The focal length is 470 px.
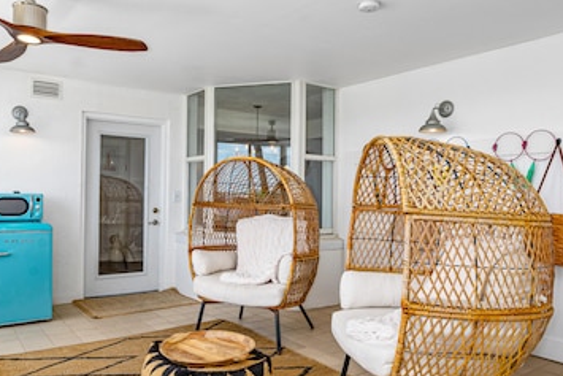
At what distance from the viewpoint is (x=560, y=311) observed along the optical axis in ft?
11.5

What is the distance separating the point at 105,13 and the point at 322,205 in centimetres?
299

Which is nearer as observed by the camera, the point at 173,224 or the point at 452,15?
the point at 452,15

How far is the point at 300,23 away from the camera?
3362mm

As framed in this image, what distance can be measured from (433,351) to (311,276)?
1.77 m

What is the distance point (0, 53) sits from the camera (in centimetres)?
292

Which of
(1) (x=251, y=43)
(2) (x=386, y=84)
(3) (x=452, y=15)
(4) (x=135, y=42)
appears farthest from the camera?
(2) (x=386, y=84)

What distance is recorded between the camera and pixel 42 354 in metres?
3.26

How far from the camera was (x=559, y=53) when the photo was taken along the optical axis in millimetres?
3546

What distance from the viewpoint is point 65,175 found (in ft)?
15.8

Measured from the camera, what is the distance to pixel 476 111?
4.04m

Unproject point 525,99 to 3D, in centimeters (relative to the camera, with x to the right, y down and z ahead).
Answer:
(185, -67, 372)

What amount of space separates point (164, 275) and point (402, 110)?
10.6 ft

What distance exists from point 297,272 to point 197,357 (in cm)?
144

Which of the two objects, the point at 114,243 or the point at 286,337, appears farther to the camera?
the point at 114,243

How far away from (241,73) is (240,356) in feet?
10.2

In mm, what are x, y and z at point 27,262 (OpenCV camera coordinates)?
(-2253, 660, 4039)

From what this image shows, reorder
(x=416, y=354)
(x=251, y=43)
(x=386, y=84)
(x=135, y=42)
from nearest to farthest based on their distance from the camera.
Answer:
1. (x=416, y=354)
2. (x=135, y=42)
3. (x=251, y=43)
4. (x=386, y=84)

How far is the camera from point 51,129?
473 cm

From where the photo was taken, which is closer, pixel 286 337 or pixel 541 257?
pixel 541 257

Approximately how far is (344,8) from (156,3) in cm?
121

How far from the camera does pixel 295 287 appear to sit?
362cm

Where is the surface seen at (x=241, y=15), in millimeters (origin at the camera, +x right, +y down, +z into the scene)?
(-276, -1165, 3200)
